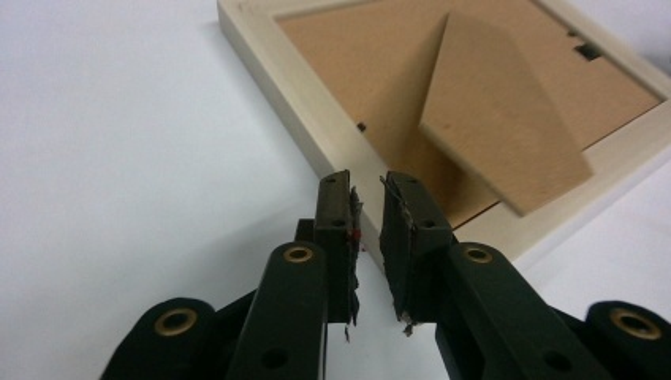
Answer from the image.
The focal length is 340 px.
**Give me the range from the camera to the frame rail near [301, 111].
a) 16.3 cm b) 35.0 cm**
a

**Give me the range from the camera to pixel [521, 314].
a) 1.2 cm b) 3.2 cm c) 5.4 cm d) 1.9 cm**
c

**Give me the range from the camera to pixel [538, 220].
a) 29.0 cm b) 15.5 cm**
b

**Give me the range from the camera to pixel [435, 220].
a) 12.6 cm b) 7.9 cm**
b

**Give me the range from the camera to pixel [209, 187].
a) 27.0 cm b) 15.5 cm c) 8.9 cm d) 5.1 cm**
b

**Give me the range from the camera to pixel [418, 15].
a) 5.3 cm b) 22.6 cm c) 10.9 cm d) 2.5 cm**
b

